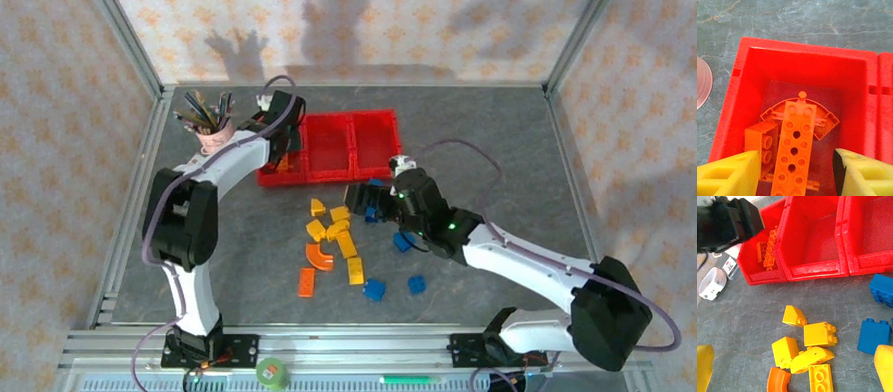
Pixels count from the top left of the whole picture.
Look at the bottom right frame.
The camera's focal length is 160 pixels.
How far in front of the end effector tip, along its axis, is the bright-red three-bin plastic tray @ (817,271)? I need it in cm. 19.2 cm
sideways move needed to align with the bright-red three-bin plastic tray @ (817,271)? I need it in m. 0.039 m right
